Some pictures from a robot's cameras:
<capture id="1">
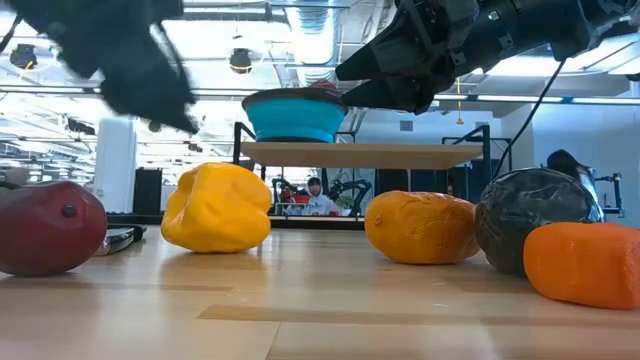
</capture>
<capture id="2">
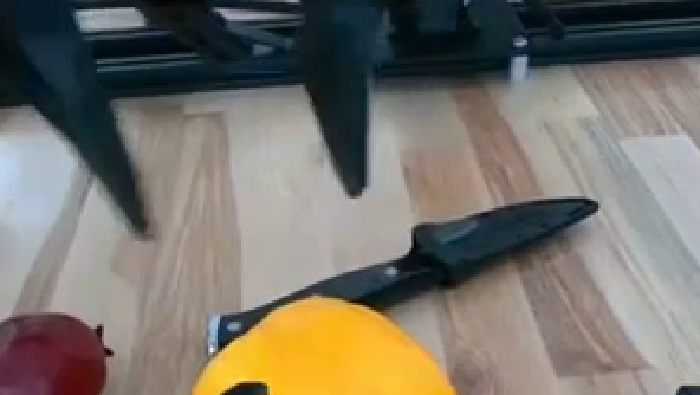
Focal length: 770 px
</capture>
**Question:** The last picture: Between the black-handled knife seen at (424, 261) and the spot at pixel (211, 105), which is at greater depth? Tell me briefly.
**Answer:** Probably the spot at pixel (211, 105).

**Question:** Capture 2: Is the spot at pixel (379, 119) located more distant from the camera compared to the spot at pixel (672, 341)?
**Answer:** yes

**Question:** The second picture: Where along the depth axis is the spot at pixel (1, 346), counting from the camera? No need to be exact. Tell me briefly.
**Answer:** The spot at pixel (1, 346) sits about 29 cm away.

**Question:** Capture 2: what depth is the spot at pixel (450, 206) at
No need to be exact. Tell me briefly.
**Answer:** 41 cm from the camera.

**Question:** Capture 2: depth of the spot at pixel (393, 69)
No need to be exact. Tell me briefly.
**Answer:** Roughly 53 cm from the viewpoint.

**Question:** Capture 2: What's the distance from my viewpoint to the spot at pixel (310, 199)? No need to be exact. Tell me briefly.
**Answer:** Roughly 42 cm.

